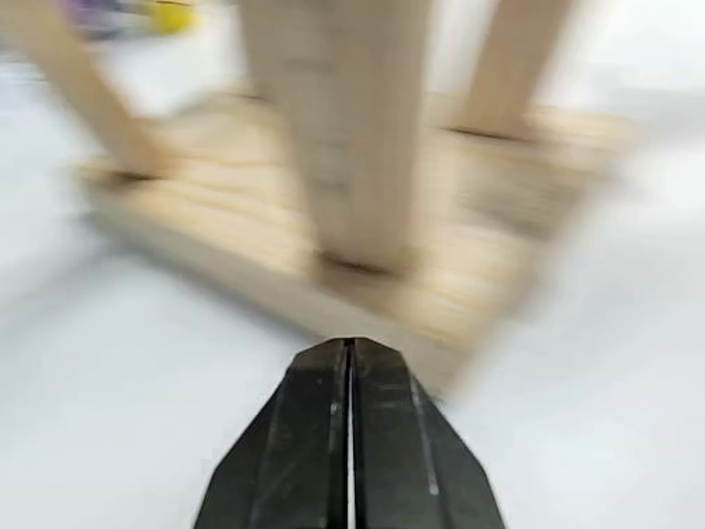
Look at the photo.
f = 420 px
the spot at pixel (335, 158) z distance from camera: 10.5 centimetres
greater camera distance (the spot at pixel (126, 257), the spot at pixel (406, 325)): The spot at pixel (126, 257)
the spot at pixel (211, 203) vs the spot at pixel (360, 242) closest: The spot at pixel (360, 242)
